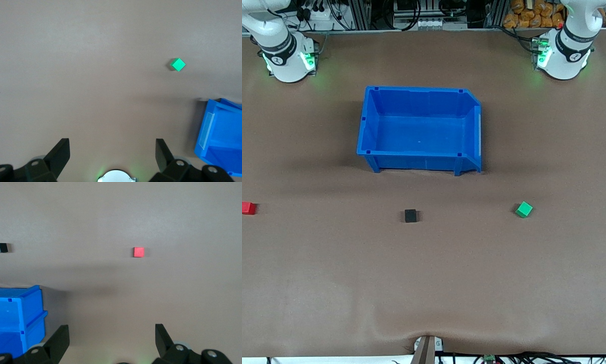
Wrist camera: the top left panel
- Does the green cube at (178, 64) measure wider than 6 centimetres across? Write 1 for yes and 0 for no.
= 0
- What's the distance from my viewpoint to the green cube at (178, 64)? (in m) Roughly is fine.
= 0.53
